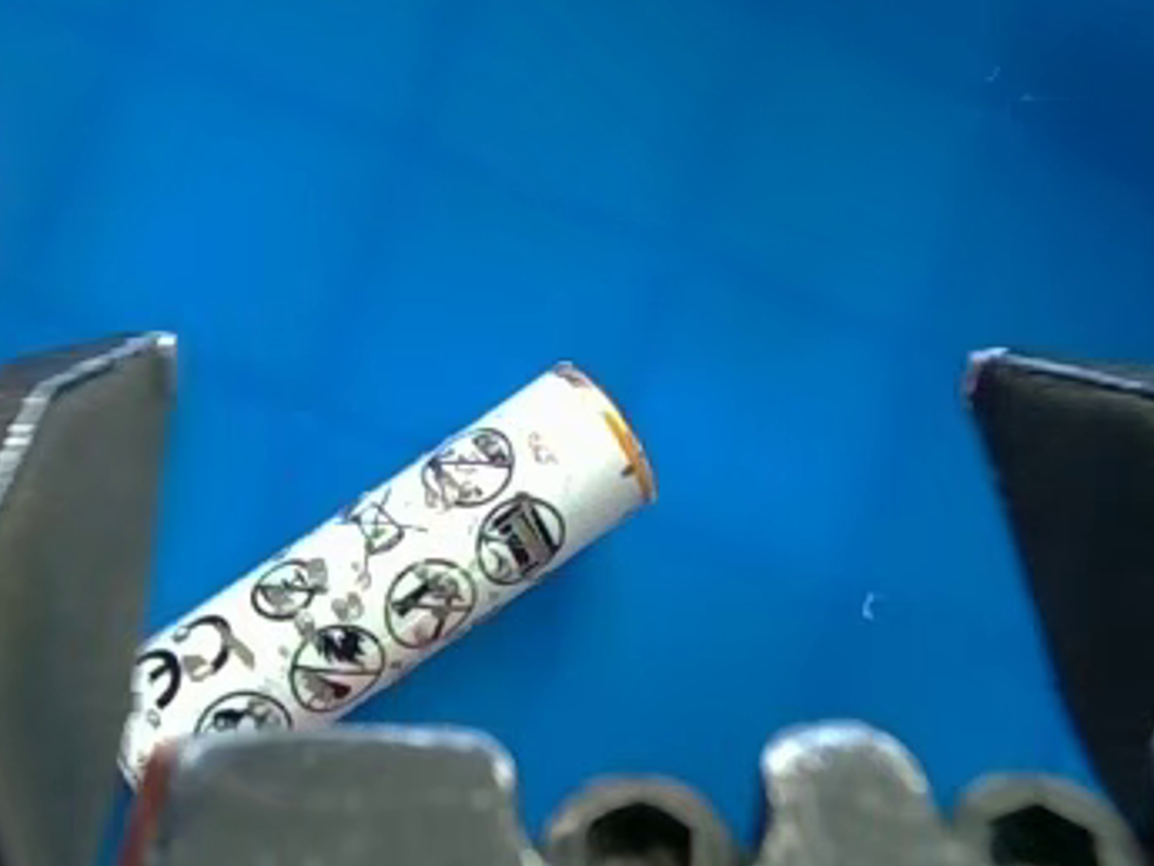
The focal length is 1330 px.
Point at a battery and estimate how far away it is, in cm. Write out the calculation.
Position in the image: (389, 566)
Edges: (325, 523), (421, 664)
Apparent size = sqrt((421 - 325)^2 + (664 - 523)^2) = 171 px
Physical size ≈ 1.6 cm
Distance = focal length * physical size / apparent size = 1330 * 1.6 / 171 = 12.4 cm
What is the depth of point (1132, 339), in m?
0.156
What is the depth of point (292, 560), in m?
0.127
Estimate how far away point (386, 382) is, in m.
0.137
